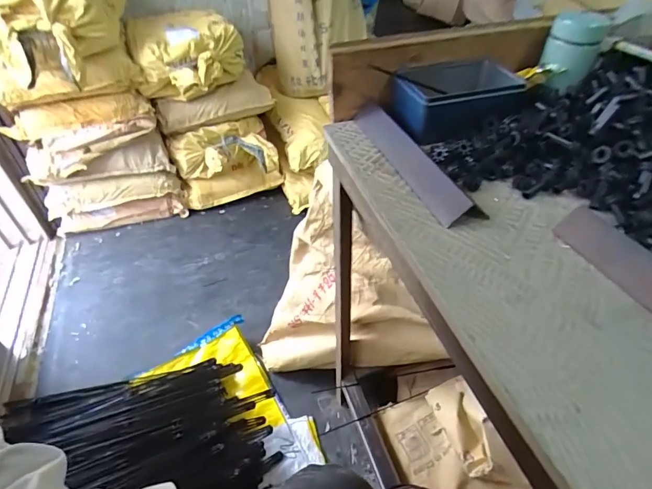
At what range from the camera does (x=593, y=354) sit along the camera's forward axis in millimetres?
304

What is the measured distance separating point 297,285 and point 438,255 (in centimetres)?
67.2

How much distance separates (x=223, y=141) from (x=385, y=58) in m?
1.273

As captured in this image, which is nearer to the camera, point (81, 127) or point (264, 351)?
point (264, 351)

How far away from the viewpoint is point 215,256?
63.18 inches

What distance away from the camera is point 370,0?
2.148 m

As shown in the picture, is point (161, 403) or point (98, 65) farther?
point (98, 65)

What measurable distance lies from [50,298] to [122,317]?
12.50 inches

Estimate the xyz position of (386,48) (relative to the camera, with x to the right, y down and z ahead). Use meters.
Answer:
(0.077, -0.249, 0.526)

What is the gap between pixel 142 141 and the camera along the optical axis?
1.550 meters

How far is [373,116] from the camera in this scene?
56.5cm

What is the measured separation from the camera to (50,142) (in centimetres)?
148.2

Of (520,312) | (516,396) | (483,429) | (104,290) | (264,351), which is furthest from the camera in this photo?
(104,290)

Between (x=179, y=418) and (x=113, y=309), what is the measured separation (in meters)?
0.599

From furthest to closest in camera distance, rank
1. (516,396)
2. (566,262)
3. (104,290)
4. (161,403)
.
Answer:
1. (104,290)
2. (161,403)
3. (566,262)
4. (516,396)

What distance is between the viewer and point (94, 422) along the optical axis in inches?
39.75

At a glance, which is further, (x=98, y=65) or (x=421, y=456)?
(x=98, y=65)

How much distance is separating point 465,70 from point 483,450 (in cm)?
72.6

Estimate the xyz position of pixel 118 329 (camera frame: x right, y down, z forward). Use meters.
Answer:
(-0.681, 0.280, 1.359)

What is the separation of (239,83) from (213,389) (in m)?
1.175

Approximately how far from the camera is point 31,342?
1332 mm

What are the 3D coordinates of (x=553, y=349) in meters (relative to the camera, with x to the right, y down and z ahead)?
(0.168, 0.077, 0.306)

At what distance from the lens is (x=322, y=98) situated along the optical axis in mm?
1837
